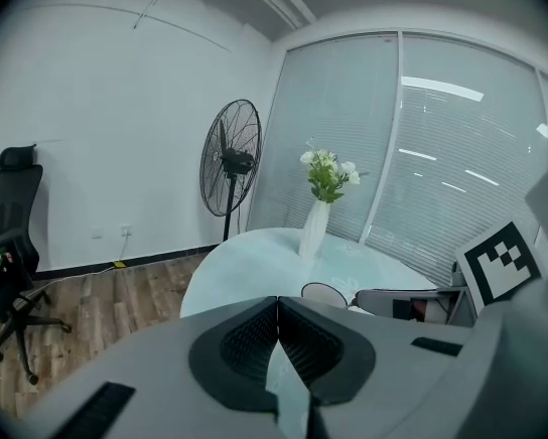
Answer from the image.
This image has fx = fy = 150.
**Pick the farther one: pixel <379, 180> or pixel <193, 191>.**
pixel <193, 191>

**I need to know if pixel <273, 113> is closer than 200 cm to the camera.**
yep

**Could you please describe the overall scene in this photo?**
The photo shows an indoor room with white walls, a wood-look floor and large glass panels with blinds behind them. A pale round table holds some items, and other furnishings stand around the room. Parts of a gripper fill the lower part of the view.

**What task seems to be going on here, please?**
A gripper seems to be facing a table with a vase of flowers, but the exact task isn't clear.

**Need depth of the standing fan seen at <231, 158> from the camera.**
92.9 cm

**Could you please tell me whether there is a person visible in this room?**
No, nobody is visible.

